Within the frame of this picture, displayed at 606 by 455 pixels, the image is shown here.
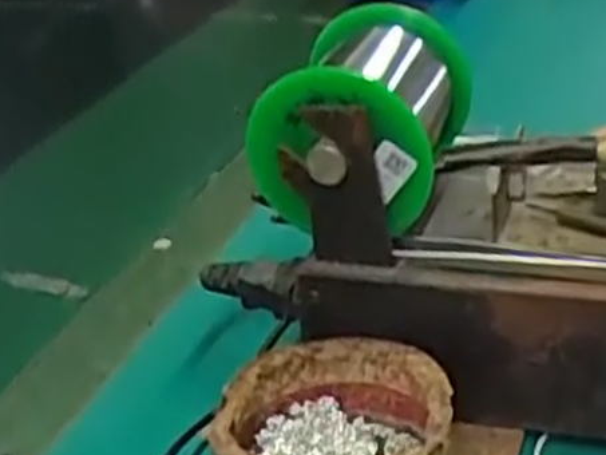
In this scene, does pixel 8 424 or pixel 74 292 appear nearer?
pixel 8 424

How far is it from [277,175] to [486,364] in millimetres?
104

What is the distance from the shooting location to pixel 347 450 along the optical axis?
37.5cm

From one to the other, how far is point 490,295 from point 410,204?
4.5 cm

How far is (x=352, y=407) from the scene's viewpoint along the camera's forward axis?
0.40 meters

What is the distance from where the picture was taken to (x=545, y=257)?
360 millimetres

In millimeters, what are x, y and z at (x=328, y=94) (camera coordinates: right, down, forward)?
(9, -46, 358)

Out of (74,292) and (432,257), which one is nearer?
(432,257)

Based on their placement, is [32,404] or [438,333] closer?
[438,333]

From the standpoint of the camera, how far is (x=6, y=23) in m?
1.15

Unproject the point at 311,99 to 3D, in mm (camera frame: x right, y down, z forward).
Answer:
(3, -44, 360)

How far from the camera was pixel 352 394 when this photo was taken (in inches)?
15.69

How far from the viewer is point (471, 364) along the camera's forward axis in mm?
379

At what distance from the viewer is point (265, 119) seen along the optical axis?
368 millimetres

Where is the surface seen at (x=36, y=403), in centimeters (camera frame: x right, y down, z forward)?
(-11.7, 7.7, 45.5)

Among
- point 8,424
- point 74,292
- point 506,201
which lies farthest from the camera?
point 74,292

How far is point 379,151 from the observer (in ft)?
1.21

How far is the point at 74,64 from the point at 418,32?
32.27 inches

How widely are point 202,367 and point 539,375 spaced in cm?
16.6

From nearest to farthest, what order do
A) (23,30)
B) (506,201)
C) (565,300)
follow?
(565,300) → (506,201) → (23,30)

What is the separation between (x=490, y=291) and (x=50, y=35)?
89.2 centimetres

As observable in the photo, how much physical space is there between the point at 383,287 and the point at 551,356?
0.07m

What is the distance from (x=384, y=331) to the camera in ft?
1.26
